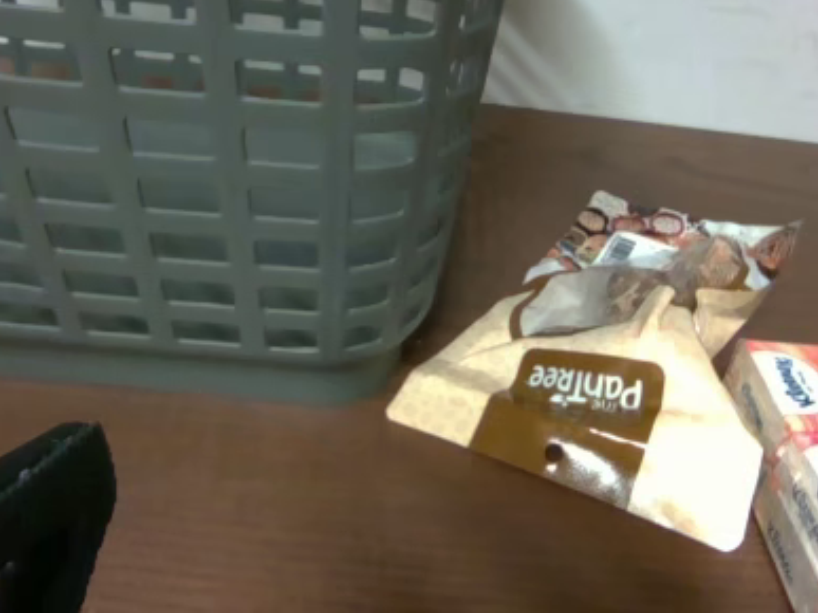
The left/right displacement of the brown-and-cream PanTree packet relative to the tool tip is 1.8 inches to the right.
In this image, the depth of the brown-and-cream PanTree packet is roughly 11.9 inches.
